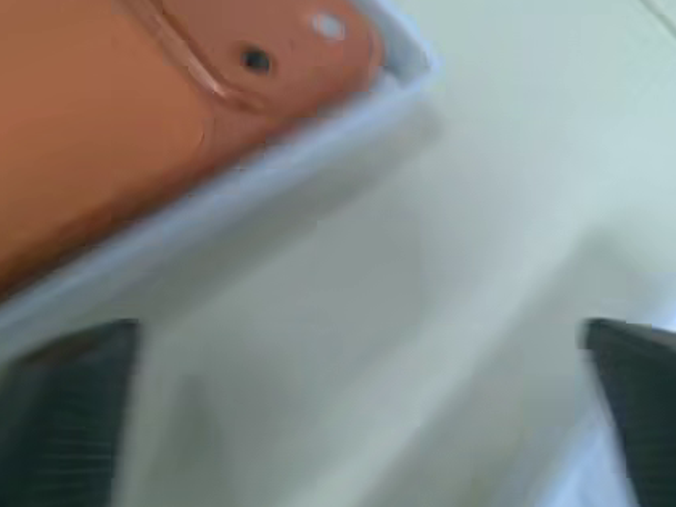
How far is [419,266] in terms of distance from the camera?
15.8cm

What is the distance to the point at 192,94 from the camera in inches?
5.22

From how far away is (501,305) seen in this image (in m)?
0.161

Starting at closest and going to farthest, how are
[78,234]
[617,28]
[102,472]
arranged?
[102,472] < [78,234] < [617,28]

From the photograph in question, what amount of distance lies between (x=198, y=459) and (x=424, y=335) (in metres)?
0.060

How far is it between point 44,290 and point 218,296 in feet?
0.127

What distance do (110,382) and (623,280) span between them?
14.4 cm

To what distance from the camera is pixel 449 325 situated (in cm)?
15.4

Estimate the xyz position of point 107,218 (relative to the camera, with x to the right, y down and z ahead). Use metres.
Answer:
(-0.042, -0.006, 0.114)

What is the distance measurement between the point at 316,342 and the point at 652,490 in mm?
75

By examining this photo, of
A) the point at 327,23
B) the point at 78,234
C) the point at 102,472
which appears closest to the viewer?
the point at 102,472

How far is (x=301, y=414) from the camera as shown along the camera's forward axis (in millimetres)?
133

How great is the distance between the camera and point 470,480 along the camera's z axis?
0.138 m

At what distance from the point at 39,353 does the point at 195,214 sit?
0.054 meters

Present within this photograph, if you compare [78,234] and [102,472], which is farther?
[78,234]

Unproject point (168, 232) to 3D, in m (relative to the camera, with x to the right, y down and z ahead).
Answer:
(-0.033, -0.004, 0.122)

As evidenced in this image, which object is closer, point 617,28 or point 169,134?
point 169,134

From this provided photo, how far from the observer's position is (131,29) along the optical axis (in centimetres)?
13.5

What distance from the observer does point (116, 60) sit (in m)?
0.131

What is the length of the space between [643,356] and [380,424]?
64mm

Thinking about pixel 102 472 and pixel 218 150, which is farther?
pixel 218 150

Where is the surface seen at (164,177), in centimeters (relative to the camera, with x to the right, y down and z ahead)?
(-3.3, -1.4, 12.2)

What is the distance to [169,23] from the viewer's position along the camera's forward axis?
0.138 m
